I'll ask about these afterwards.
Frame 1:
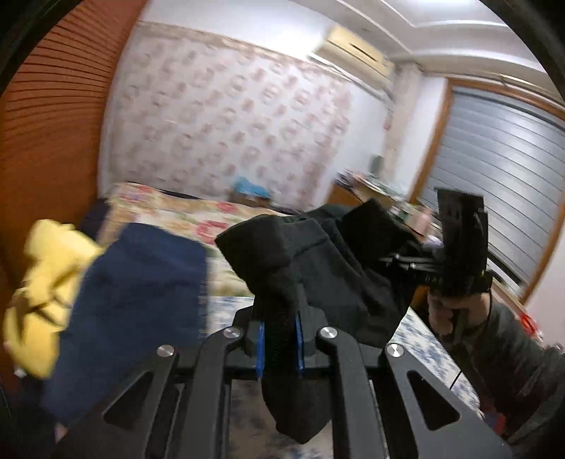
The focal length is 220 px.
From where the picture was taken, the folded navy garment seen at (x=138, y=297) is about 20.4 centimetres away.
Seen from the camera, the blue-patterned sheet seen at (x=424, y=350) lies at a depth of 37.5 centimetres.
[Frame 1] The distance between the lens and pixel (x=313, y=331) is 7.8 centimetres.
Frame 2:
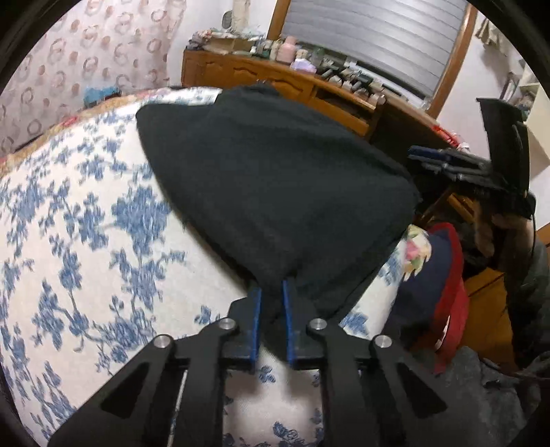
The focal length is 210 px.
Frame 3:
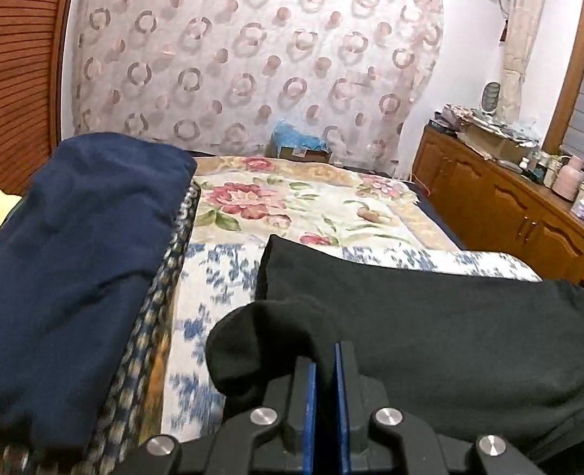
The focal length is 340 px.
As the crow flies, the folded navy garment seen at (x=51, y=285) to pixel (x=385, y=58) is 214.9 centimetres.
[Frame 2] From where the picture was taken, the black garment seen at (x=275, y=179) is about 17.3 centimetres away.
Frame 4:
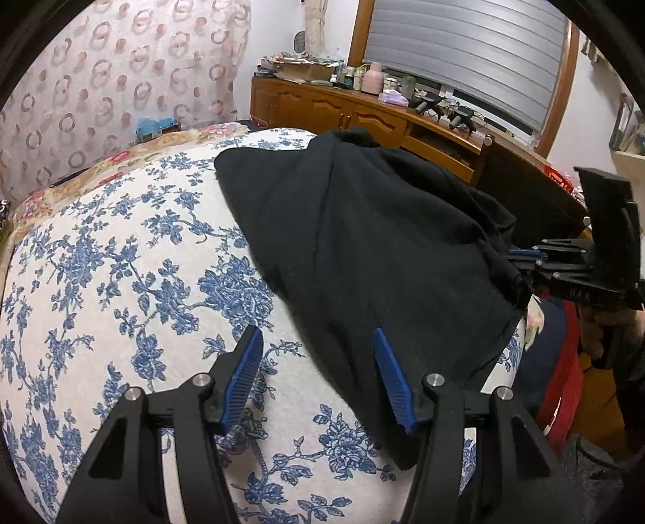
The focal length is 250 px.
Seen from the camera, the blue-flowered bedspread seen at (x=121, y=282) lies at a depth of 14.8 centimetres.
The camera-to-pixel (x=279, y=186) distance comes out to 22.4 centimetres.
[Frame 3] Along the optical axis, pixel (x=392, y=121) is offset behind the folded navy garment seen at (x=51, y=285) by 188.1 centimetres.
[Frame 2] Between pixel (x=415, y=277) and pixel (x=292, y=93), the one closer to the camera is pixel (x=415, y=277).
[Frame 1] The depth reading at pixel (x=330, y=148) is 207.7 centimetres.
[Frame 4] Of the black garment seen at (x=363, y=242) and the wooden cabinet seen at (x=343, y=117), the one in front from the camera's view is the black garment.
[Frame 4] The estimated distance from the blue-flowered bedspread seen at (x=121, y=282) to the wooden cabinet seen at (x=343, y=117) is 146.0 centimetres.
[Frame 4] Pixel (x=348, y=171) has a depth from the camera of 22.7 centimetres.
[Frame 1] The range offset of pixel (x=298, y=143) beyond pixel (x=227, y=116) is 30.5 centimetres.
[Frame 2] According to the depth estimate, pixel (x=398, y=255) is 18.7 centimetres from the camera.
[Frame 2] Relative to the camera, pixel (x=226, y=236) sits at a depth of 13.7 centimetres.
